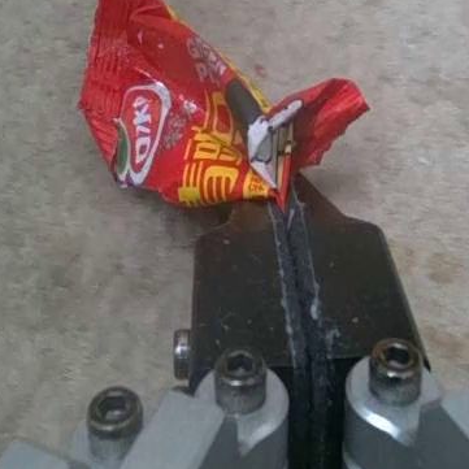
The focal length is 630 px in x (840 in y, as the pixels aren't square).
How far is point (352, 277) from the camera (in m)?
0.107
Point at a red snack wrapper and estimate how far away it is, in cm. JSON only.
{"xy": [181, 125], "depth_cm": 13.0}
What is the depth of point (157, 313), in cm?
12.6
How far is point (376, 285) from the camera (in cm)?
10.6
